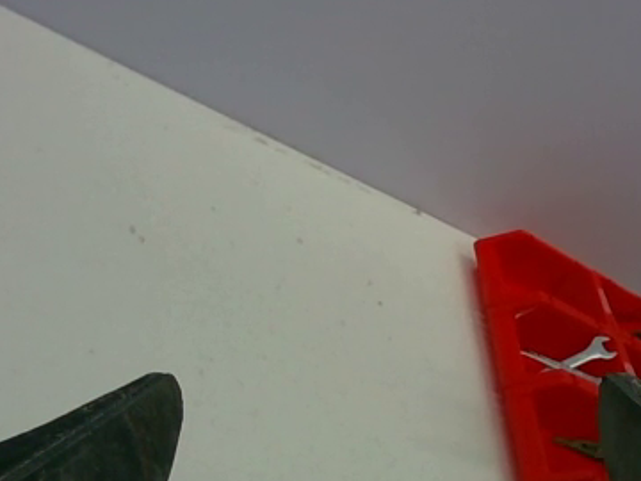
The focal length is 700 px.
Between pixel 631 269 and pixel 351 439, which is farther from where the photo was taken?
pixel 631 269

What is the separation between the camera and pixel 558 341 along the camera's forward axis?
0.84 m

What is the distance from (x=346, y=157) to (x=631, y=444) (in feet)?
2.51

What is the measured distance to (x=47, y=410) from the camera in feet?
1.56

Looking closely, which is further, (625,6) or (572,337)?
(572,337)

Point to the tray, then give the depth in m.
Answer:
(508, 319), 0.797 m

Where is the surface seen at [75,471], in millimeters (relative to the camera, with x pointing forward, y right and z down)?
(108, -37, 35)

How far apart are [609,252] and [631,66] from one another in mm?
315

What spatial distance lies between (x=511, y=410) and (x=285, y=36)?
1.517 ft

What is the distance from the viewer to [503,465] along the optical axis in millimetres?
682

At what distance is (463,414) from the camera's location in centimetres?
70.3

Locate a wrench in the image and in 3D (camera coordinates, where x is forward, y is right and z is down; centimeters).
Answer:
(592,353), at (81.6, 33.4, 13.8)

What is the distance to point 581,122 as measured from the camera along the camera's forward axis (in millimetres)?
839

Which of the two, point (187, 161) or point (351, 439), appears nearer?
point (351, 439)

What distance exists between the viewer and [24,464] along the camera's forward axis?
9.7 centimetres

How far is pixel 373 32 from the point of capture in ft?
2.48

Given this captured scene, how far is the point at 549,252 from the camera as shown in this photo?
90.5 centimetres

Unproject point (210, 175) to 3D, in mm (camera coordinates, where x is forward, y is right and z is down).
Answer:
(739, -109, -65)

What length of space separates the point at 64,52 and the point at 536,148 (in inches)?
21.30
